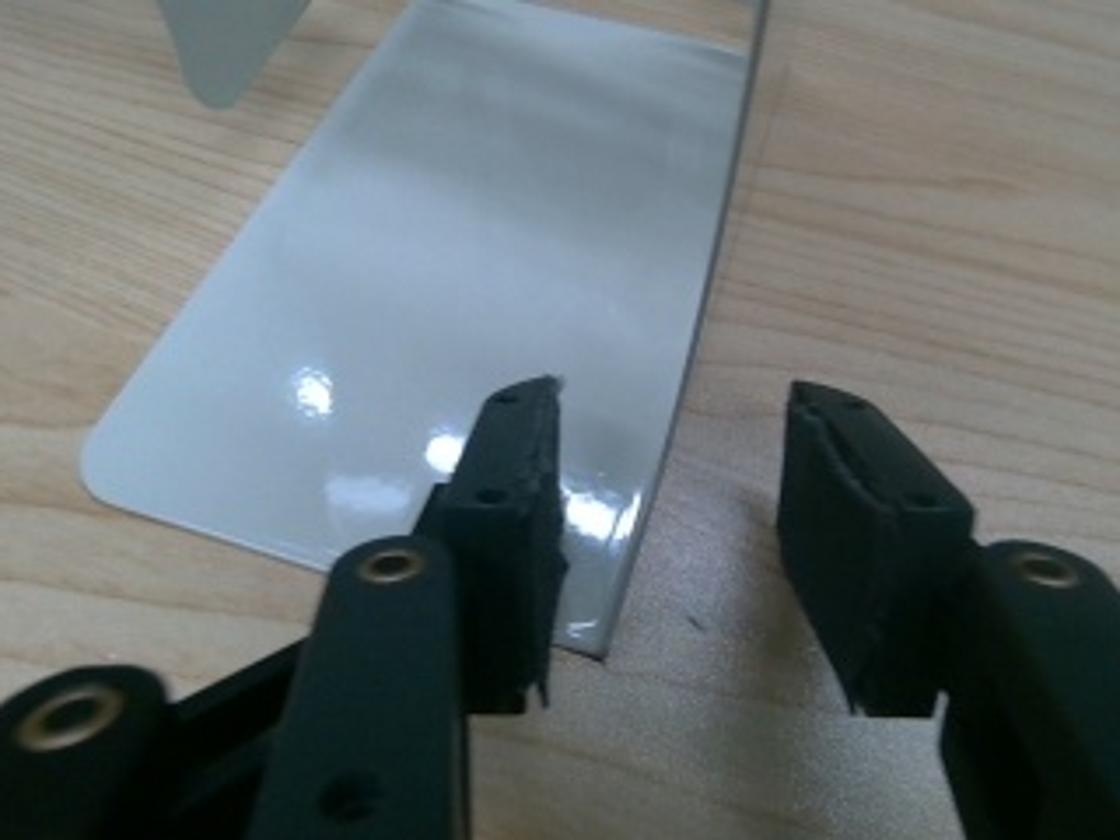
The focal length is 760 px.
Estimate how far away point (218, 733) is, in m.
0.061
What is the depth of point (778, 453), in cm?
11.9
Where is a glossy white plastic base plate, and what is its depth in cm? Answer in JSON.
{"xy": [470, 253], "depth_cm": 13.7}
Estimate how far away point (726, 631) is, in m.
0.105
